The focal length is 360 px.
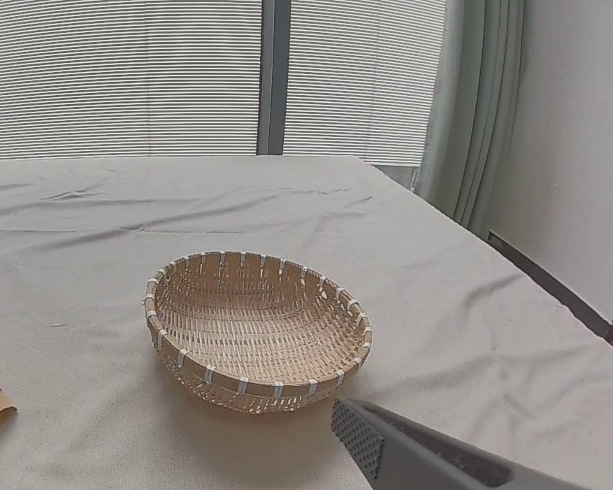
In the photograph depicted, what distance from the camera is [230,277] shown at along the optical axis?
1.794ft

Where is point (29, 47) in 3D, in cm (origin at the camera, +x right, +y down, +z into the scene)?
(-99.7, -78.0, 99.1)

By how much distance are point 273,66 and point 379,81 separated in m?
0.44

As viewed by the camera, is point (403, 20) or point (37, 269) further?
point (403, 20)

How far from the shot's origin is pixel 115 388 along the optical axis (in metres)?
0.36

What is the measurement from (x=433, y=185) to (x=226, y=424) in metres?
1.45

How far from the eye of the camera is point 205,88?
1.33 meters

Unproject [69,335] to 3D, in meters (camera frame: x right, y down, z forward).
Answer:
(-0.307, 0.130, 0.411)

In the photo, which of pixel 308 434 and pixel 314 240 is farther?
pixel 314 240

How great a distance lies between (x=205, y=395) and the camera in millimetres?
338

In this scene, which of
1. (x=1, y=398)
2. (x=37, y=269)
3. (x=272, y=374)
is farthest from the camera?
(x=37, y=269)

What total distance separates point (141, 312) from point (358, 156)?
1.26 m

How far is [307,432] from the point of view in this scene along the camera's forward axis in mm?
375

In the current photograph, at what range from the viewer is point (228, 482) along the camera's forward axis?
30.7 centimetres

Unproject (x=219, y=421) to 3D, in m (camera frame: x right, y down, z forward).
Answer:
(-0.081, 0.187, 0.362)

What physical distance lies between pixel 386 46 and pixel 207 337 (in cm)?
136.5

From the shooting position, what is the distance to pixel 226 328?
0.50 m

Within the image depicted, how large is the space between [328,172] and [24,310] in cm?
103.5

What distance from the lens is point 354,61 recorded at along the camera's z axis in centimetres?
138.3

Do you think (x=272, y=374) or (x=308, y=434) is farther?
(x=272, y=374)

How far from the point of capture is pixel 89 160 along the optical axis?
112.1 cm

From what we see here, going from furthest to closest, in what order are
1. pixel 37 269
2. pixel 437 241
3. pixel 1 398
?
pixel 437 241
pixel 37 269
pixel 1 398

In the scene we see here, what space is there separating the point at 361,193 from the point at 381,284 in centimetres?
48.9
